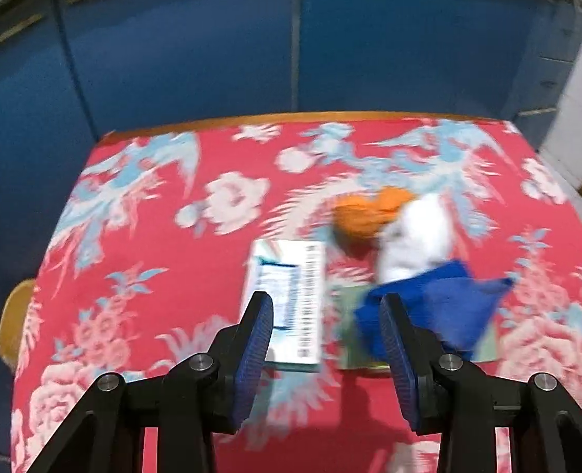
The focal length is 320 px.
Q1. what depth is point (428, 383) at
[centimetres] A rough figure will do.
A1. I'd estimate 7 cm.

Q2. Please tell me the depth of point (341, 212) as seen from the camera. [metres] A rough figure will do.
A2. It's roughly 0.24 m from the lens.

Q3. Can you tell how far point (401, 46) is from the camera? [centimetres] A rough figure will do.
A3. It's roughly 56 cm from the lens.

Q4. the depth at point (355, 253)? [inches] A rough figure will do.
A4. Depth: 10 in.

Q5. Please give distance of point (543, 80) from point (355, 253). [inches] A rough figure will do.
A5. roughly 46 in

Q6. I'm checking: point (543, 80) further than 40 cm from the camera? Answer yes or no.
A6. Yes

